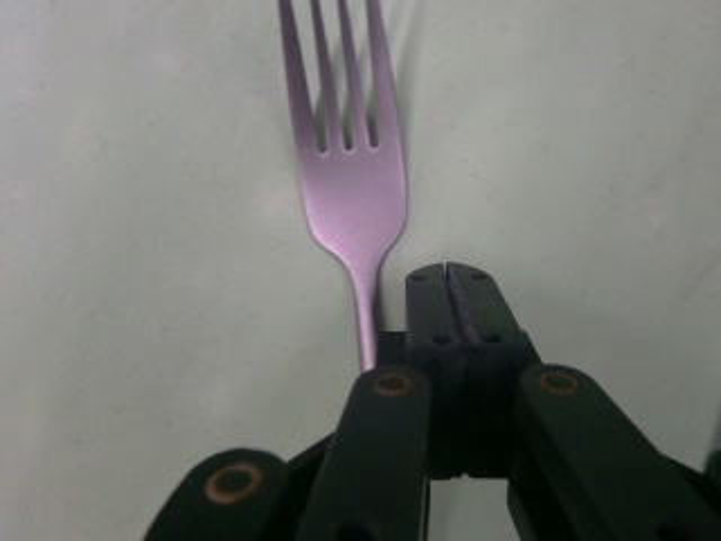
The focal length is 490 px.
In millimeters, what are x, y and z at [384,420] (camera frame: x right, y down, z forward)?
(3, 19, 62)

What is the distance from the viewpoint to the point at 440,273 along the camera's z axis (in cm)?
11.0

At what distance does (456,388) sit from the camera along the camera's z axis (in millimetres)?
73

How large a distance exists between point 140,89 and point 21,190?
0.118 ft

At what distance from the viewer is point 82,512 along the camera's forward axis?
0.113 m

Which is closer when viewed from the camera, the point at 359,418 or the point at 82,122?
the point at 359,418

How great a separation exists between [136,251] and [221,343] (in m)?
0.029

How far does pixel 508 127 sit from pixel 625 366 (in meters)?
0.061

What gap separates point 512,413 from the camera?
71mm

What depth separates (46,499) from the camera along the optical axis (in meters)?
0.114

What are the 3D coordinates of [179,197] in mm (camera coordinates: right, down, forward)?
(-41, -17, 116)

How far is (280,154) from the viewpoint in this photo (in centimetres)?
11.5

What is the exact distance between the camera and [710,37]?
109 mm

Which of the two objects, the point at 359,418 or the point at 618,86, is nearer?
the point at 359,418

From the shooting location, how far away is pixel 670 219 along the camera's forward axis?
10.7 cm

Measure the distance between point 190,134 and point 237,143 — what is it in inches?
0.44
